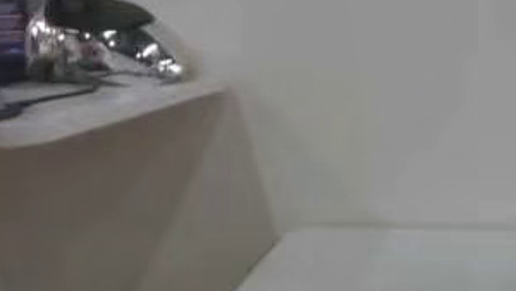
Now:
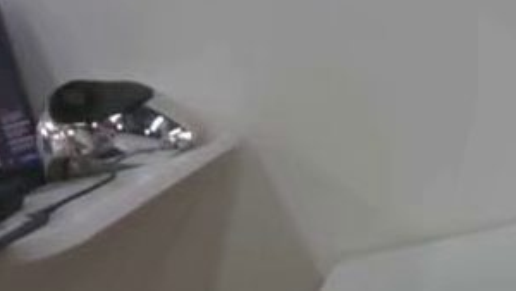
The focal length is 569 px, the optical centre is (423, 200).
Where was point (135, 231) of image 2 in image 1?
[103, 150]
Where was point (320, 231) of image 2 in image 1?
[285, 193]
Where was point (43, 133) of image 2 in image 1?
[33, 31]
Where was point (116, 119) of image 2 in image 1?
[109, 35]
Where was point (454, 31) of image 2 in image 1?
[458, 34]
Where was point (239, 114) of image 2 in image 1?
[233, 61]
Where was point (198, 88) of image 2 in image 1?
[199, 26]
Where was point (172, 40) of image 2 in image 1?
out of view
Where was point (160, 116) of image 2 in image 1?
[155, 43]
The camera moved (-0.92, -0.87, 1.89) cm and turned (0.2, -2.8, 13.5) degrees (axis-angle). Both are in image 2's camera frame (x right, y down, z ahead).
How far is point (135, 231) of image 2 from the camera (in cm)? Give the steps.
Match in image 1: (103, 150)
Lens distortion: small
Without the rotation = (103, 150) rotated by (-0.2, 2.8, -13.5) degrees = (136, 224)
Disparity in y = 224 - 231 = -7 px, too small to triangulate
Depth ≈ 79.9 cm
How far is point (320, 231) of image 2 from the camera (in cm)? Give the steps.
Match in image 1: (285, 193)
Lens distortion: small
Without the rotation = (285, 193) rotated by (-0.2, 2.8, -13.5) degrees = (316, 224)
Disparity in y = 224 - 231 = -7 px, too small to triangulate
Depth ≈ 76.7 cm
